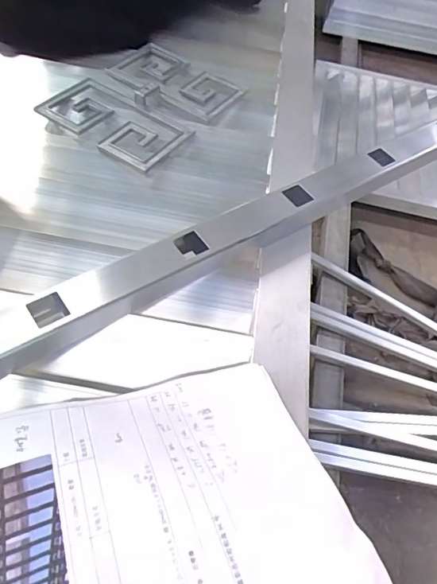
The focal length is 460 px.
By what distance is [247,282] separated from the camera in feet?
1.484

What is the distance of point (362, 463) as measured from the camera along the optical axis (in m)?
1.038

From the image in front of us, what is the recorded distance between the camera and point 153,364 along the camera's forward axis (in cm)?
40.0

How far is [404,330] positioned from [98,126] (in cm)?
107.8

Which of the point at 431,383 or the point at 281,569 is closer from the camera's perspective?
the point at 281,569

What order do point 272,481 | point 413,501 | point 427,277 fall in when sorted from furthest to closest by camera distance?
point 427,277 > point 413,501 > point 272,481

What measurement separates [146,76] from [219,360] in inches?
17.29

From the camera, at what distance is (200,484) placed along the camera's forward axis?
296mm

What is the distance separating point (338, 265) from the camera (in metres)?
1.400

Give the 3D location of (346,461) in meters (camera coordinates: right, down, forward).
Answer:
(0.285, 0.379, 1.030)

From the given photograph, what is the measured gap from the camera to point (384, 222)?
1588 millimetres

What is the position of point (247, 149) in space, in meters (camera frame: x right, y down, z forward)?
(0.037, -0.181, 0.585)

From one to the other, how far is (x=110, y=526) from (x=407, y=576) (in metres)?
0.992

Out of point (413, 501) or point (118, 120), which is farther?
point (413, 501)

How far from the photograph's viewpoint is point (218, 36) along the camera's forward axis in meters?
0.753

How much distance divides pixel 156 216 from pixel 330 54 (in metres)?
2.301

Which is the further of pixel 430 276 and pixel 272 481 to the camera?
pixel 430 276

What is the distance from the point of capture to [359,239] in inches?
58.66

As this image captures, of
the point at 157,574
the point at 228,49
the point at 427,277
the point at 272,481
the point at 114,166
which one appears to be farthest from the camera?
the point at 427,277

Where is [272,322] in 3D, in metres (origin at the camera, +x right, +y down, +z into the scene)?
(0.050, 0.028, 0.422)

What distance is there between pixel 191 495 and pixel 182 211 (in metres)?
0.300

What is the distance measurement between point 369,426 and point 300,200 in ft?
2.576

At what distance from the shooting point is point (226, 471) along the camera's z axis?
0.308m
